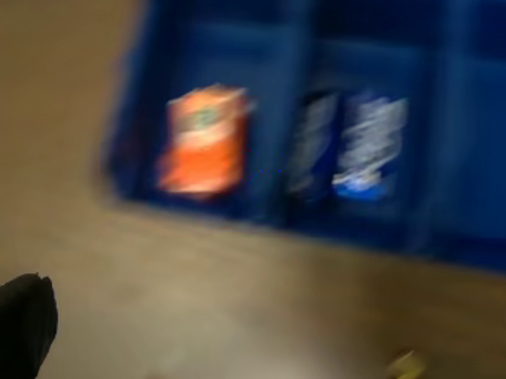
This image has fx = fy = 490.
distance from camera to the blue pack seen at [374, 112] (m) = 0.33
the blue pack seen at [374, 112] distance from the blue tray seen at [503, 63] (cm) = 11
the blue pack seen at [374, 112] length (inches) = 3
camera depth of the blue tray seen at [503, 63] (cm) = 37
